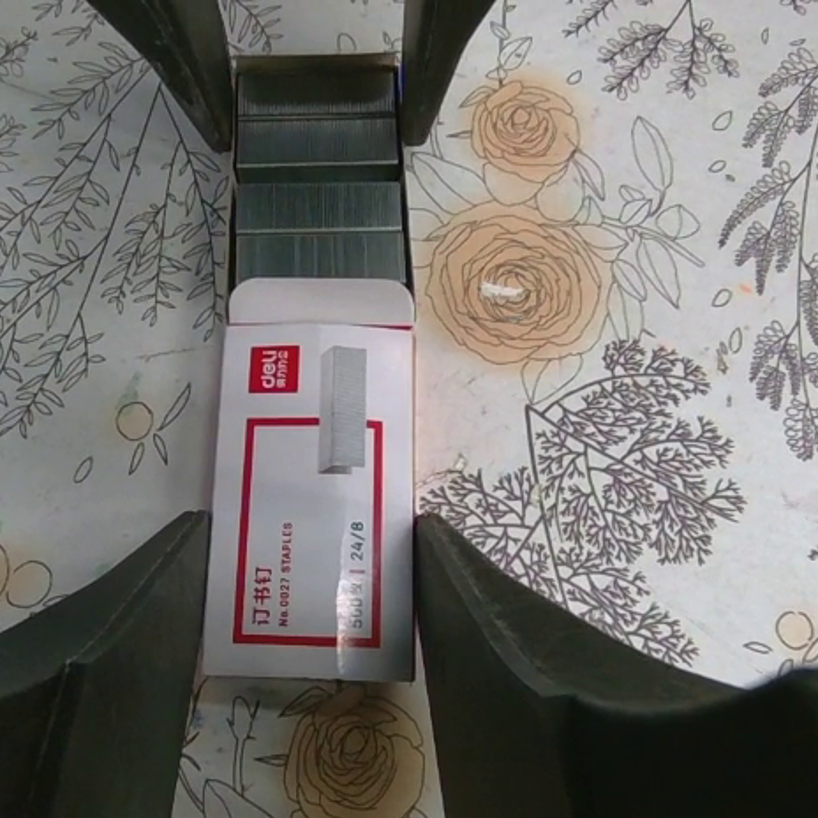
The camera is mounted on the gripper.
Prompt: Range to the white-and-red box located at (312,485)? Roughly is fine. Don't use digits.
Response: fourteen centimetres

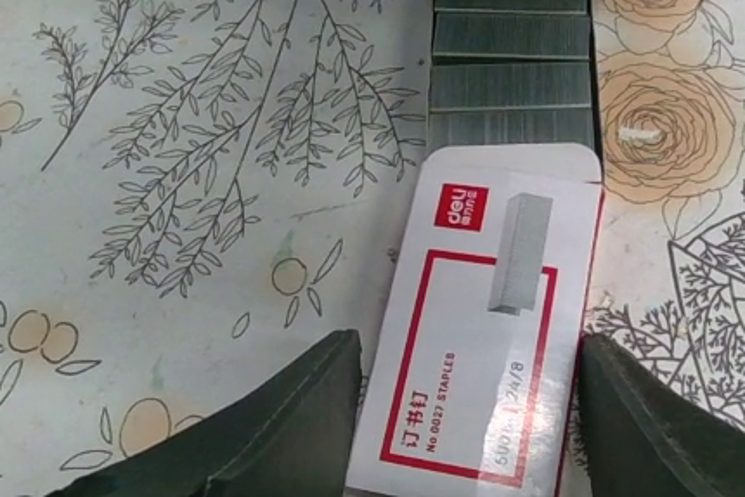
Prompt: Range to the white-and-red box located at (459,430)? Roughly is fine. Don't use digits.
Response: fourteen centimetres

